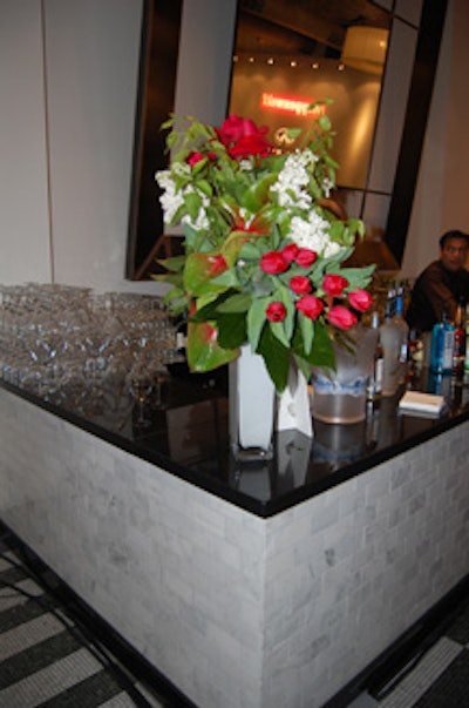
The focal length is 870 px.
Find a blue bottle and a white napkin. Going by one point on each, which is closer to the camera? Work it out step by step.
Blue bottle: at (442, 346), depth ≈ 296.4 cm
White napkin: at (421, 403), depth ≈ 254.5 cm
Comparison: 254.5 < 296.4
Closer to the camera: white napkin
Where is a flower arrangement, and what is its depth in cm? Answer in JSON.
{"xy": [258, 245], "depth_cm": 196.6}
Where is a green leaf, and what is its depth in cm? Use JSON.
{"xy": [274, 358], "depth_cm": 195.8}
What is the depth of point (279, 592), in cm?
206.2
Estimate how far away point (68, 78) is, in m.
3.33
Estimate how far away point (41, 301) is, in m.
2.89
